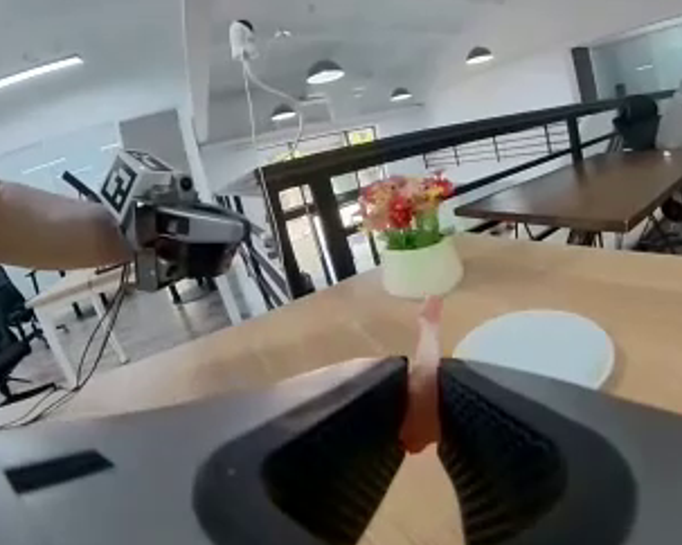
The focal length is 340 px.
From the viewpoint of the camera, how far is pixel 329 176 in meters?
0.98

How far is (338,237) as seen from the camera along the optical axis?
103.6 cm

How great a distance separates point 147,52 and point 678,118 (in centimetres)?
603.0

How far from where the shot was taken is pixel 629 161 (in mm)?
1014

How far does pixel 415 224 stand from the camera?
1.499ft

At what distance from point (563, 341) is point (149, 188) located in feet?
1.57

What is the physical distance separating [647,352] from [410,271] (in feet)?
1.07

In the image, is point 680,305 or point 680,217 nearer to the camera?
point 680,305

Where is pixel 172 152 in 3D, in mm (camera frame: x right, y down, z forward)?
(-2691, -1742, 5016)

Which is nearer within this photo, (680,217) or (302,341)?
(302,341)

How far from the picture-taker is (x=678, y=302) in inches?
10.49

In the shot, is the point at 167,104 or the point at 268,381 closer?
the point at 268,381

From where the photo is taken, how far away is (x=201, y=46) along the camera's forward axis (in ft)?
7.84

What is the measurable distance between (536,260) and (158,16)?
219.82 inches

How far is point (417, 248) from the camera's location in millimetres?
494

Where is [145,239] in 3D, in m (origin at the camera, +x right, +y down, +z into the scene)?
(-0.230, -0.030, 0.390)

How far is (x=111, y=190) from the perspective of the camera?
0.38 meters

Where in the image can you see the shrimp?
(422, 390)

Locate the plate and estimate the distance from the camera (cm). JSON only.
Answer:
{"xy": [534, 350], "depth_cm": 30.5}
